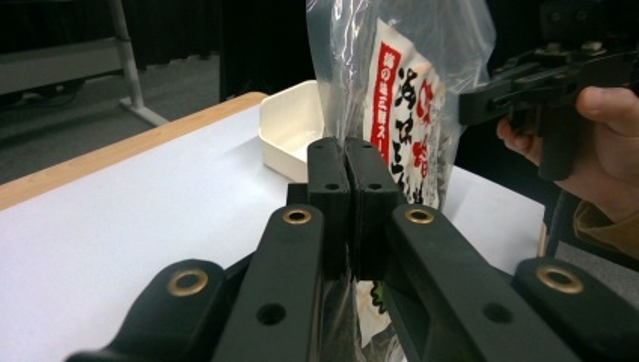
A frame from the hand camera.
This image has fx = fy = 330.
> Which one is deeper in the image, the bag @ (x=407, y=91) or the point at (x=258, y=58)? Return JSON.
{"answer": "point at (x=258, y=58)"}
> Which one is deeper in the image, the point at (x=27, y=284) or the point at (x=199, y=47)? Return JSON.
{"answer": "point at (x=199, y=47)"}
> Which one is deeper in the image, the point at (x=187, y=248) or the point at (x=110, y=79)? Return JSON.
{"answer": "point at (x=110, y=79)"}
> Which one is deeper in the image, the point at (x=171, y=83) or the point at (x=14, y=174)? Return JSON.
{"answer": "point at (x=171, y=83)"}
> Quick check: how far is the bag @ (x=407, y=91) from the point at (x=258, y=58)? Give it in centimeters. Return JSON.
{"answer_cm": 151}
> Based on this photo, what's the distance between the point at (x=187, y=248) and the point at (x=199, y=47)? Give it in centimeters. Return JSON.
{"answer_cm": 237}
